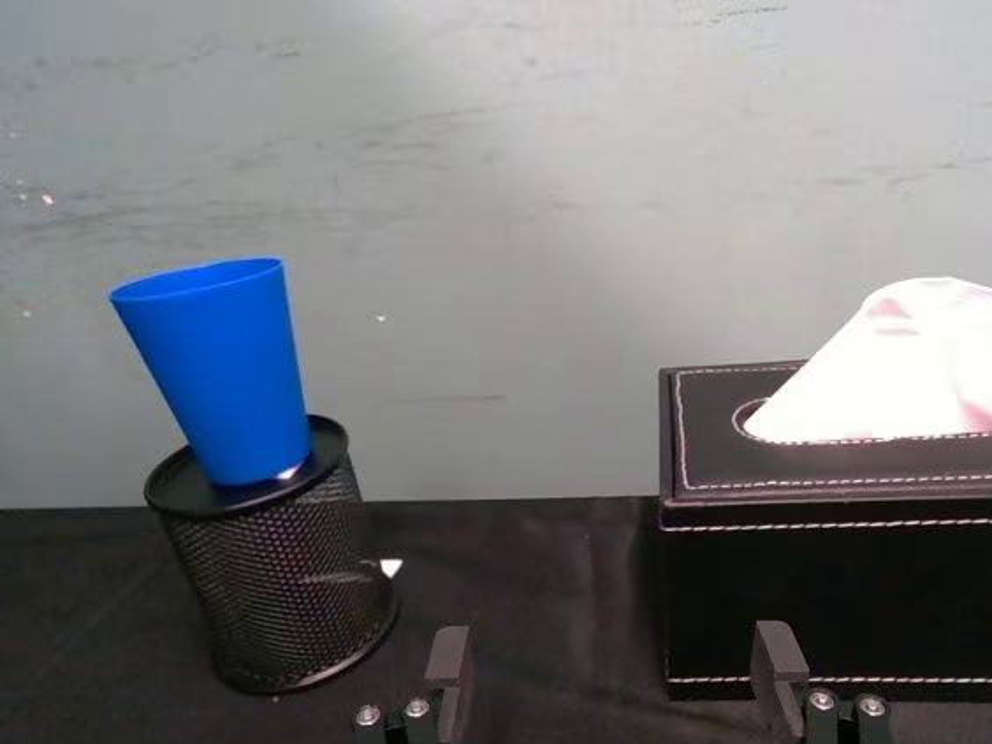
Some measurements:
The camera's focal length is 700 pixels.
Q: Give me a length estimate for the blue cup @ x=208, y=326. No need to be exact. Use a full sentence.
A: The span of the blue cup @ x=208, y=326 along its longest direction is 9 cm.
